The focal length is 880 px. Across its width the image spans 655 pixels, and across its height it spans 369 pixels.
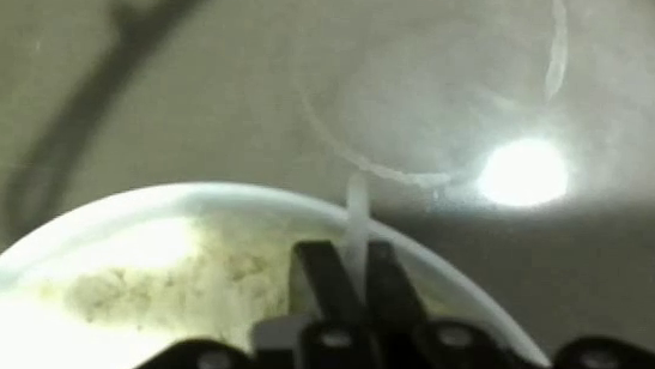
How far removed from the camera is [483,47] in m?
0.24

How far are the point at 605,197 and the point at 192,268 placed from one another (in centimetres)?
11.0

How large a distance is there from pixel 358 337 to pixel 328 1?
140 millimetres

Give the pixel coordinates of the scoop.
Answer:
[358, 210]

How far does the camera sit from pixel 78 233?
189 mm

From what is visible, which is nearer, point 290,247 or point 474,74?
point 290,247

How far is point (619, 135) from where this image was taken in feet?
0.77

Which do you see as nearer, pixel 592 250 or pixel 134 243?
pixel 134 243

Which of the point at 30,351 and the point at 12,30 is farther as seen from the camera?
the point at 12,30

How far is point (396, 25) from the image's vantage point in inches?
9.67

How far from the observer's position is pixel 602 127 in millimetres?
236

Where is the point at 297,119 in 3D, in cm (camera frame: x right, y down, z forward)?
(-0.9, -1.8, 24.8)

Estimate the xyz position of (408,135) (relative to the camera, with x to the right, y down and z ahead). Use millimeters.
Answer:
(21, -13, 244)

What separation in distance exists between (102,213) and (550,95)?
0.12 meters

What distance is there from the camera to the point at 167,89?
255 mm

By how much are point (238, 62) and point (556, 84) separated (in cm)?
8.5

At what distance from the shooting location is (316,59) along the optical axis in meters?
0.25

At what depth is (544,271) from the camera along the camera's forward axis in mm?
237
